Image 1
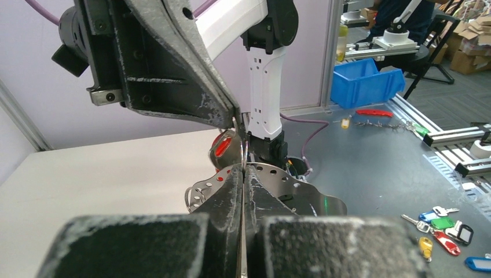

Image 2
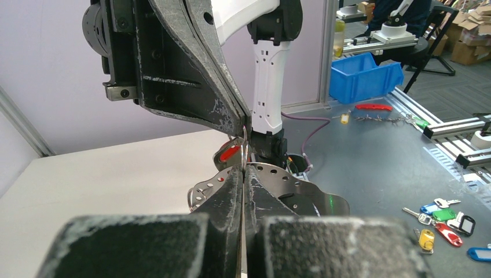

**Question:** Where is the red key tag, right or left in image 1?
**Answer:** right

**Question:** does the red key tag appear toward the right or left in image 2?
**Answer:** right

